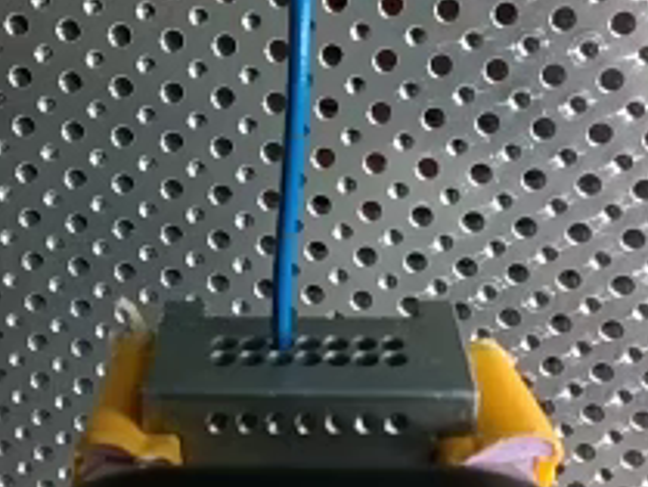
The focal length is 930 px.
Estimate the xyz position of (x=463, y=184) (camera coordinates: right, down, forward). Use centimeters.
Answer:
(5.3, -2.3, 35.9)

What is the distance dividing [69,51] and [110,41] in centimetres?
1.7

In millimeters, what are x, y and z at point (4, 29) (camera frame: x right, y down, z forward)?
(-122, -82, 353)

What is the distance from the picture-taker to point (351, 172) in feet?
1.188

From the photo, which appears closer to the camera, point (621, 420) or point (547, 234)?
point (547, 234)

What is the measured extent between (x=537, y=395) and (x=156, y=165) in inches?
7.27

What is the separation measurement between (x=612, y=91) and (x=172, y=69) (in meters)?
0.162

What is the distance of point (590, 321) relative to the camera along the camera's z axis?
1.239 ft

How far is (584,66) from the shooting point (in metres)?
0.336

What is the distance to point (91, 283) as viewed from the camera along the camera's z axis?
1.298 ft

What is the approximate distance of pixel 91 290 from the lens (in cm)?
39.7

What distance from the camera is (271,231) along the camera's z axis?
37.6cm

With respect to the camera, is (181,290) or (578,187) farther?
(181,290)

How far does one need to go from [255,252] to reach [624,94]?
0.153 m

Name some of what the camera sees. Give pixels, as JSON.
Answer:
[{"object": "blue cable", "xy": [296, 88]}, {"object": "dark grey connector", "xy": [311, 364]}]

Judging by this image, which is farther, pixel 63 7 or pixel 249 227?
pixel 249 227

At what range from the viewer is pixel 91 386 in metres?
0.423

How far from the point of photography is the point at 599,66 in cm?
33.6
